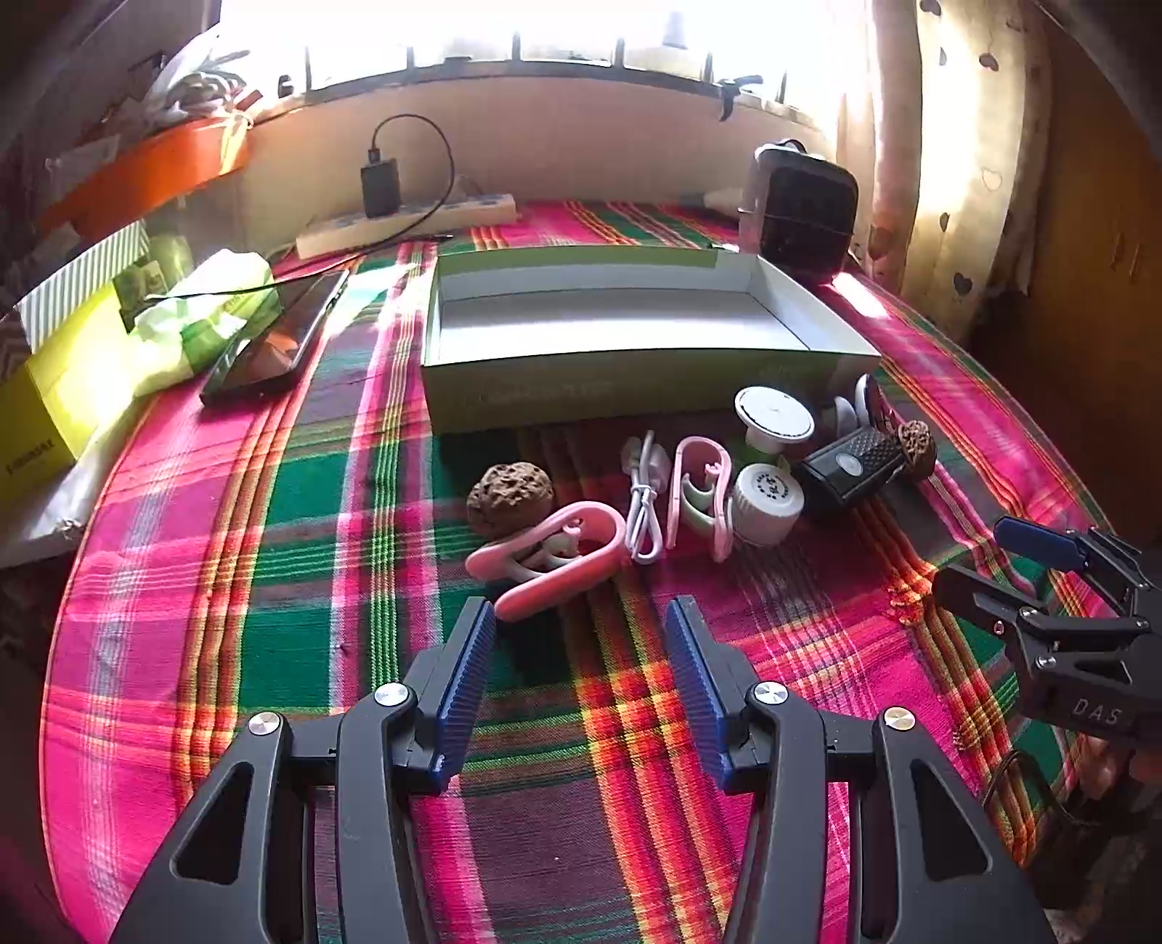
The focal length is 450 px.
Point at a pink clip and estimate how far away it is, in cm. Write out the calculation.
Position in the image: (550, 542)
Edge pixels: (536, 525), (571, 597)
Apparent span = sqrt((571 - 536)**2 + (597 - 525)**2) = 80 px
Physical span ~ 2.5 cm
Depth = focal length * physical span / apparent span = 450 * 2.5 / 80 = 14.1 cm
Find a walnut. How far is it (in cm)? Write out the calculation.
Position in the image: (510, 499)
Edge pixels: (467, 513), (549, 482)
Apparent span = sqrt((549 - 467)**2 + (513 - 482)**2) = 88 px
Physical span ~ 2.8 cm
Depth = focal length * physical span / apparent span = 450 * 2.8 / 88 = 14.3 cm
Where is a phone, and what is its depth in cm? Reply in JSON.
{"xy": [263, 359], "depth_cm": 22.0}
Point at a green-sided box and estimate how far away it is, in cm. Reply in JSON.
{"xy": [546, 332], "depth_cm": 25.0}
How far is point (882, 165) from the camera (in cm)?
35.7
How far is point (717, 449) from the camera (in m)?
0.166
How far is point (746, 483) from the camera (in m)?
0.154
